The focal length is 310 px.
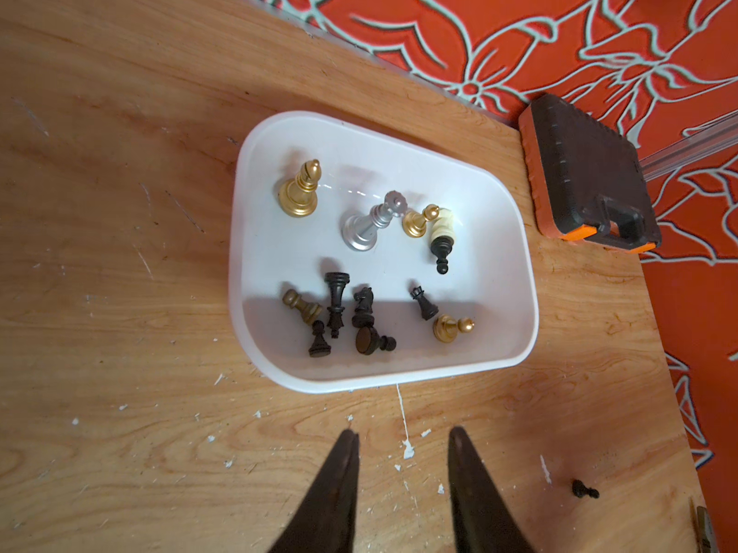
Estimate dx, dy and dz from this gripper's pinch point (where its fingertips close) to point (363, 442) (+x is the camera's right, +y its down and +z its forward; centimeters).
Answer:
(-1.4, 6.9, 14.2)

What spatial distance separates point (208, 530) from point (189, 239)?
0.163m

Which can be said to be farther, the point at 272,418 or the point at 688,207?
the point at 688,207

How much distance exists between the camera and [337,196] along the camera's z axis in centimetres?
26.9

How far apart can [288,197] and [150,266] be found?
0.094 meters

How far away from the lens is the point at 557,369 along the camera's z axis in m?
0.356

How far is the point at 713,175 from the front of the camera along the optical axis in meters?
0.502

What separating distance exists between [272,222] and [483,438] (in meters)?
0.259

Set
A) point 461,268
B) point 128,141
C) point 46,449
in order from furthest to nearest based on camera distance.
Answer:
point 461,268 → point 128,141 → point 46,449

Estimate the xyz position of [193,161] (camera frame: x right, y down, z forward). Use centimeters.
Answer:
(-12.2, -7.6, 23.1)

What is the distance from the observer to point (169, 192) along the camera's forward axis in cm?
22.0

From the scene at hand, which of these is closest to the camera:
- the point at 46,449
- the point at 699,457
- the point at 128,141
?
the point at 46,449

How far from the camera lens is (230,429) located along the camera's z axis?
8.10 inches

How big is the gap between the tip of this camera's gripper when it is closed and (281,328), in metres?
0.150

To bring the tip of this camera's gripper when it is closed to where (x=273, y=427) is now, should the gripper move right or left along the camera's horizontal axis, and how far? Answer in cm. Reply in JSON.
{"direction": "left", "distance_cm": 7.2}

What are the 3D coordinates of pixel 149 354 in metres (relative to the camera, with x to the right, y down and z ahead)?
(-0.126, 0.042, 0.197)

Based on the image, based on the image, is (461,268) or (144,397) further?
(461,268)

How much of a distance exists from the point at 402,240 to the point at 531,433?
23.4 centimetres

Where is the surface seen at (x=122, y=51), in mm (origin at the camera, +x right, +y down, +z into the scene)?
(-167, -145, 228)

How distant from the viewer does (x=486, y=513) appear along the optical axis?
0.063 metres

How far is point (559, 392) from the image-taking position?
34.9 cm

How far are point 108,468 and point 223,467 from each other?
5.4cm

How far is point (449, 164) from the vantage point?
10.14 inches

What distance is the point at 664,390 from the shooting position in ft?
1.529

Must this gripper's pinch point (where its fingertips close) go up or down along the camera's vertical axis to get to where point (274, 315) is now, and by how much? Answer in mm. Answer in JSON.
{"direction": "up", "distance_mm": 22}

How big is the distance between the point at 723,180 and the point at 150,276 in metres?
0.839

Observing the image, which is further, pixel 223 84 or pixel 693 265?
pixel 693 265
